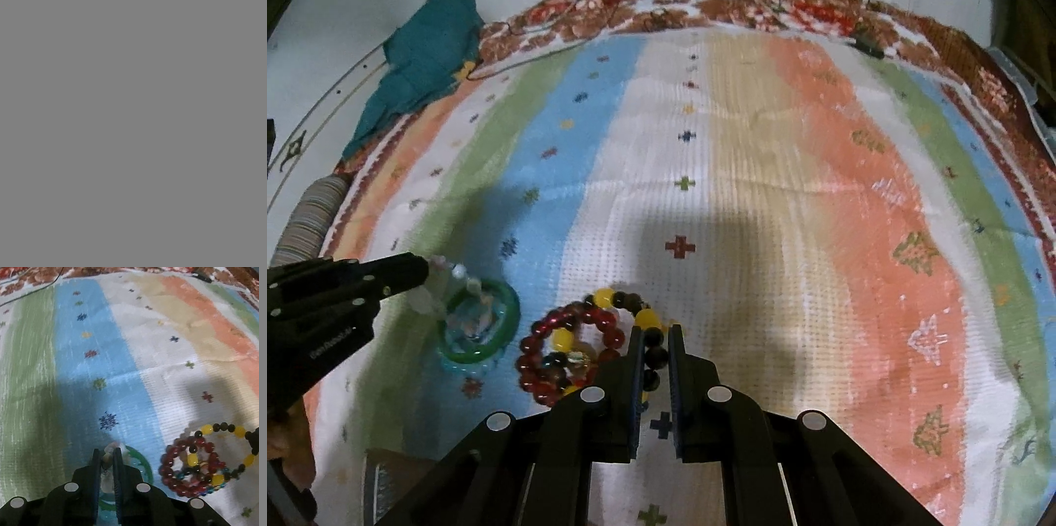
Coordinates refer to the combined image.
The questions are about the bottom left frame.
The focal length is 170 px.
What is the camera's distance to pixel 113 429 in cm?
20.3

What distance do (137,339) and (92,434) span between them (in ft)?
0.58

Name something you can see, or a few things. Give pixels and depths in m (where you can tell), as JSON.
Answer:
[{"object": "striped cloth", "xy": [75, 367], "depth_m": 0.248}, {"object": "yellow-and-dark bead bracelet", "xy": [224, 428]}, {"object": "dark red bead bracelet", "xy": [174, 469]}, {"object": "pale bead bracelet", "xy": [108, 456]}]

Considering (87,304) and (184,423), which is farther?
(87,304)

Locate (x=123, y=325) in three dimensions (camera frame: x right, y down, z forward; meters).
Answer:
(-0.008, -0.132, 0.306)

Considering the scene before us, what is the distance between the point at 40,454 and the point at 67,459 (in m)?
0.04

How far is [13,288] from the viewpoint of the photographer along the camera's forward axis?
0.41 meters

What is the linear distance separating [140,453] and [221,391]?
16.1cm

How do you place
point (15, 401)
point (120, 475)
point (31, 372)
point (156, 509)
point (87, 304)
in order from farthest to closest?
1. point (87, 304)
2. point (31, 372)
3. point (15, 401)
4. point (120, 475)
5. point (156, 509)

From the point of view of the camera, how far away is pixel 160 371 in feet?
0.82

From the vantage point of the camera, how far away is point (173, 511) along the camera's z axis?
6.0 cm

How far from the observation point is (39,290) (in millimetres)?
396

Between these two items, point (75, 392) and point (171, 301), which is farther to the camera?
point (171, 301)

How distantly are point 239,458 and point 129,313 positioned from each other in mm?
320

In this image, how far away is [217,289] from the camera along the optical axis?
50.2 cm

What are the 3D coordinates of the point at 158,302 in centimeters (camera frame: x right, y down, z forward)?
(7.6, -22.4, 37.1)

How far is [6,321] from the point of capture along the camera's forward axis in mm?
309

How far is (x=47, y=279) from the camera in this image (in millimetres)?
440
